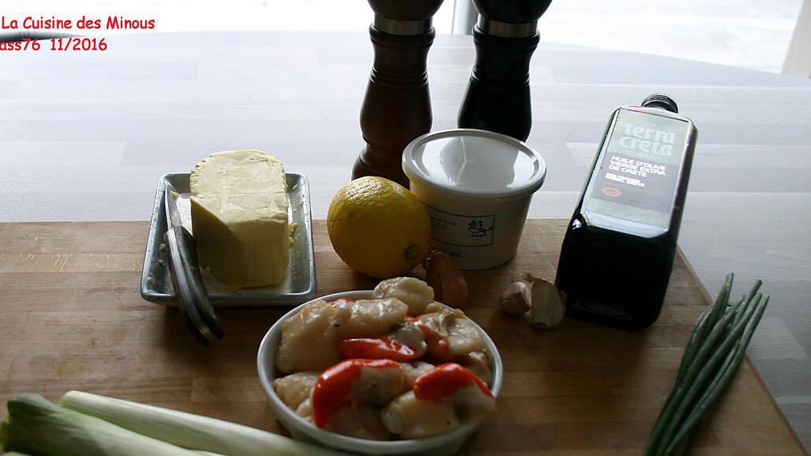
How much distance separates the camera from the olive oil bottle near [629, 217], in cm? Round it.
The olive oil bottle near [629, 217] sits 80 cm from the camera.
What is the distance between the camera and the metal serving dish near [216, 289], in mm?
The metal serving dish near [216, 289] lies at roughly 849 mm from the camera.
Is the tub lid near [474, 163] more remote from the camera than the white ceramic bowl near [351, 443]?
yes
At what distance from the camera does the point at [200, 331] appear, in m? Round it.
Seen from the camera, the point at [200, 331] lies at a depth of 0.80 m.
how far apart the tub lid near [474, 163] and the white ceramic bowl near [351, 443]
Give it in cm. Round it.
A straight line from the tub lid near [474, 163] to the white ceramic bowl near [351, 443] would be 26 cm long.
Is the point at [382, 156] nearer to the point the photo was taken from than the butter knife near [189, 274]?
no
